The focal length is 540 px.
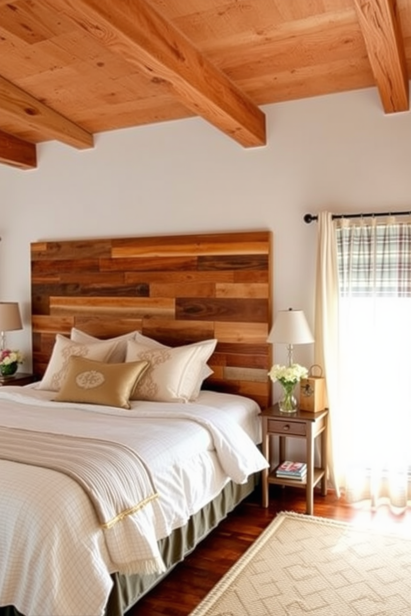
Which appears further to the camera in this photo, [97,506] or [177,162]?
[177,162]

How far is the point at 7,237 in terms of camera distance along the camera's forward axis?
499cm

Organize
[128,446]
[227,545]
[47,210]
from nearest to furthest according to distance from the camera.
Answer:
[128,446], [227,545], [47,210]

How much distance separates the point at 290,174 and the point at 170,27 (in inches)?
54.6

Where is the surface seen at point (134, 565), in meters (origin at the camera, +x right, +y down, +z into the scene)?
(-0.28, 1.02, 2.12)

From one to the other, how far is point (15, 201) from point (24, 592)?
12.4 feet

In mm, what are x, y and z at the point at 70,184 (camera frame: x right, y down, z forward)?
(-1171, -1074, 4633)

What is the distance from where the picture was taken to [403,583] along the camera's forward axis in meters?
2.55

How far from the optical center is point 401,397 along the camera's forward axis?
3393 millimetres

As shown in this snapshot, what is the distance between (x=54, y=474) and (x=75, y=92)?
2.72 metres

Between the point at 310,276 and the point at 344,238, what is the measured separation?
0.36m

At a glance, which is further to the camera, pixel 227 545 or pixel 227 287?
pixel 227 287

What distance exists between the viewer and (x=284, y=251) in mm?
3795

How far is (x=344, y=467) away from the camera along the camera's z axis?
11.7ft

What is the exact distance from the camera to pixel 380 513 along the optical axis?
3.38 m

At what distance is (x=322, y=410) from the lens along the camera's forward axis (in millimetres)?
3545

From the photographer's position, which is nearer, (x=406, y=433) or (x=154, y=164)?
(x=406, y=433)

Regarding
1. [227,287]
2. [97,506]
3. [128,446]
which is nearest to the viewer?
[97,506]

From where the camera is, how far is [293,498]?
3631 mm

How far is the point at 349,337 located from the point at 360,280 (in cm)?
38

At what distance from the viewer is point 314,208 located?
12.1 feet

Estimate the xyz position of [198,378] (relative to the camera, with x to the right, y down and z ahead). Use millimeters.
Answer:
(-50, 487, 3666)

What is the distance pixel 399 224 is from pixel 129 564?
251 cm
